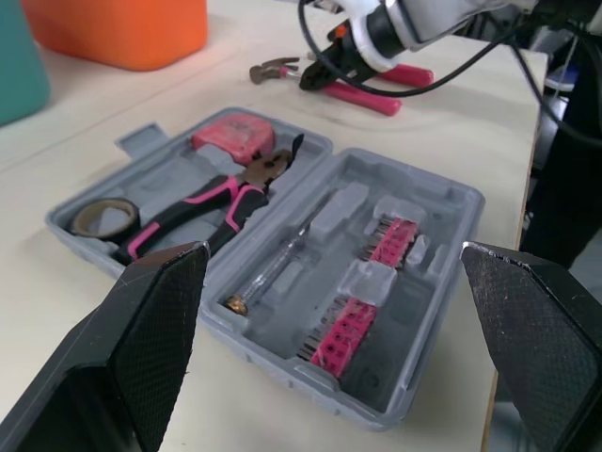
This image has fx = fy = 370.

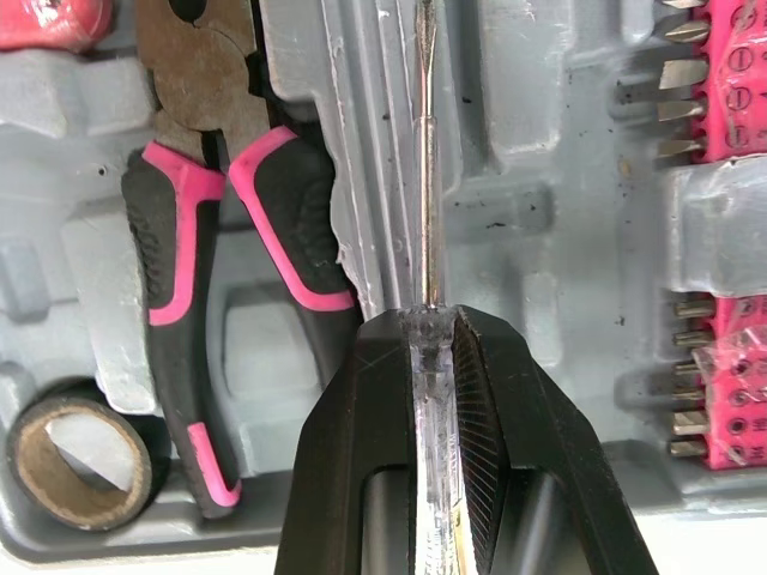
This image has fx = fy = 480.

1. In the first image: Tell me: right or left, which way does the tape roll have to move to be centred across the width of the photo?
right
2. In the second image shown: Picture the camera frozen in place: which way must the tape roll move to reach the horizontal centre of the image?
right
